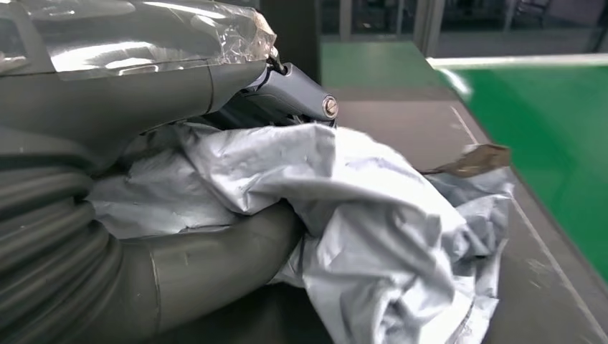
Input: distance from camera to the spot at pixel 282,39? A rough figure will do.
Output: Depth: 29 cm.
